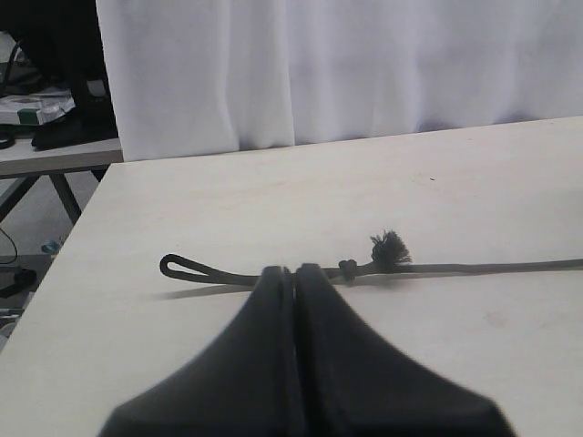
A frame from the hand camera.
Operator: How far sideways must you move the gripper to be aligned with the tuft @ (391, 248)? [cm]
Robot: right 9.7 cm
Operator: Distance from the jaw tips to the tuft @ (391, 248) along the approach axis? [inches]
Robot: 11.5 in
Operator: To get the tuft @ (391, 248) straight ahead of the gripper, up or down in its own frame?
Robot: down
